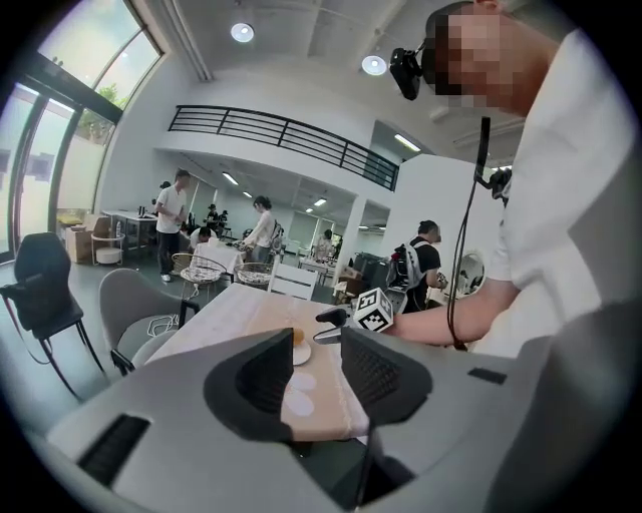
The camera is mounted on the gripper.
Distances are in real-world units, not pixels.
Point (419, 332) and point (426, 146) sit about 588 cm from each other.
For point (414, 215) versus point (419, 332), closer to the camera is point (419, 332).
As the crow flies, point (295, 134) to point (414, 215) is 320 cm.
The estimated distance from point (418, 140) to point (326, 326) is 573 cm.
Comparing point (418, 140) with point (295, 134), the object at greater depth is point (418, 140).
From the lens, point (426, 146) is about 363 cm away.
